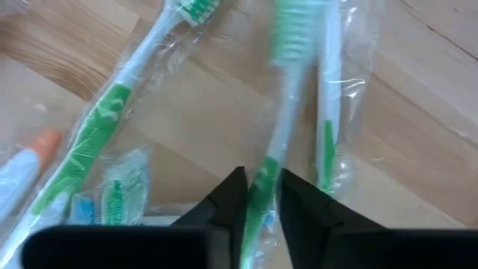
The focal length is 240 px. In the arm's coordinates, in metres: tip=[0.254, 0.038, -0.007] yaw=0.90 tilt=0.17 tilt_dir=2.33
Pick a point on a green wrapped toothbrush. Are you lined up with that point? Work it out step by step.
Green wrapped toothbrush: pixel (280, 112)
Where the gripper would land: (262, 176)
Error right in the image: about 0.009 m
Error up in the image: about 0.027 m
Image right, in the arm's axes = (cos(yaw), sin(yaw)) = (cos(0.90), sin(0.90)) = (0.622, 0.783)
Image up, in the arm's axes = (-sin(yaw), cos(yaw)) = (-0.783, 0.622)
Move = error right * image right + error up * image up = 0.009 * (0.622, 0.783) + 0.027 * (-0.783, 0.622) = (-0.016, 0.024) m
Goal = tip + move = (0.254, 0.038) + (-0.016, 0.024) = (0.238, 0.062) m
Length of the move = sqrt((-0.016)^2 + 0.024^2) = 0.029 m
Lined up (within 0.02 m)? 0.029 >= 0.02, so no
